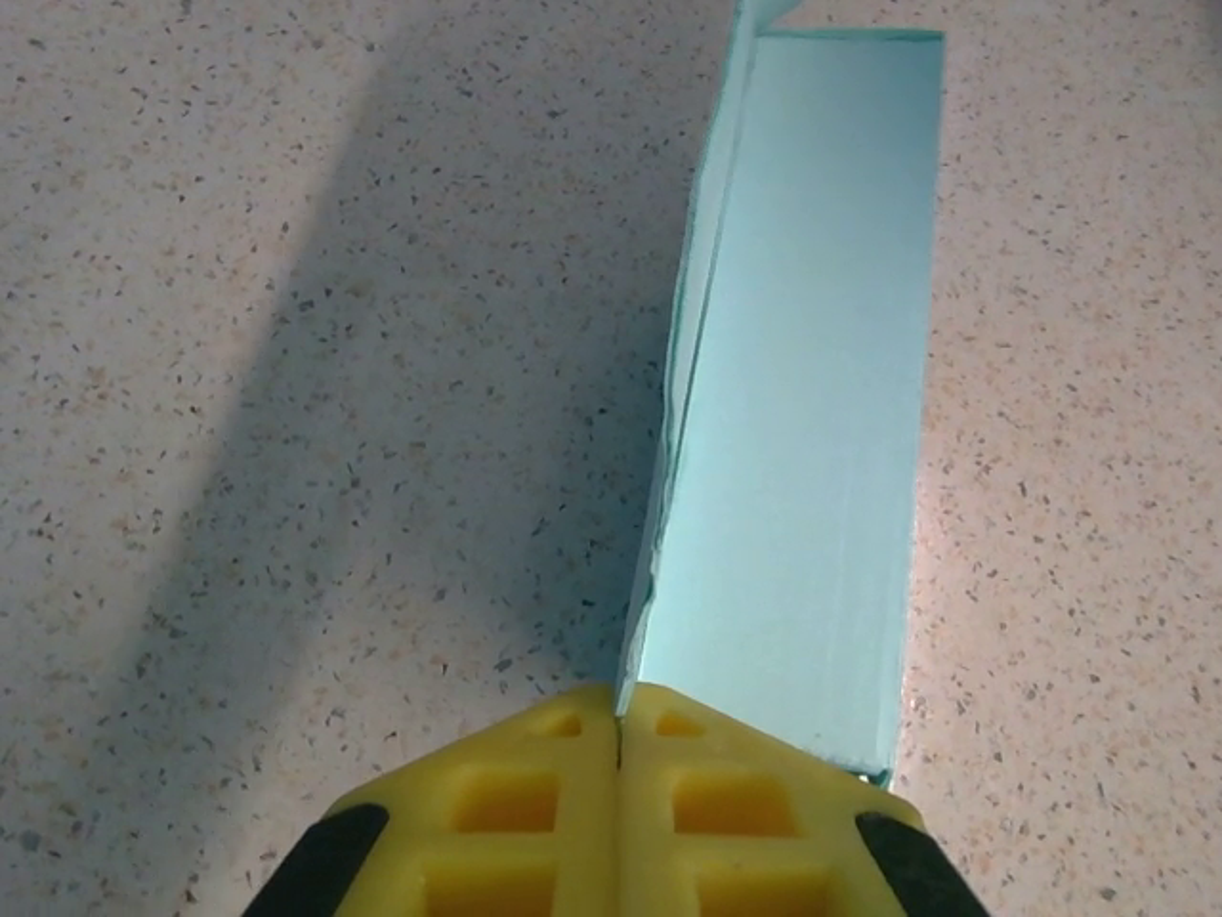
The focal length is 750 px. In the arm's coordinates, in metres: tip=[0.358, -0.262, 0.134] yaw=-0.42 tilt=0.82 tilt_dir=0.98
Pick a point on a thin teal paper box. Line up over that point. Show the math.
Thin teal paper box: pixel (770, 597)
Spot straight below the gripper: (542, 721)
Gap right in the picture ~ 0.025 m
Gap up in the picture ~ 0.019 m
Picture right, in the arm's axes = (cos(yaw), sin(yaw)) = (cos(-0.42), sin(-0.42)) = (0.913, -0.408)
Picture up, in the arm's axes = (-sin(yaw), cos(yaw)) = (0.408, 0.913)
Move = gap right * picture right + gap up * picture up = 0.025 * (0.913, -0.408) + 0.019 * (0.408, 0.913) = (0.031, 0.007) m
Target = tip + move = (0.358, -0.262) + (0.031, 0.007) = (0.389, -0.255) m
Length of the move = sqrt(0.031**2 + 0.007**2) = 0.032 m
Lined up before moving (within 0.02 m)? 0.032 >= 0.02, so no
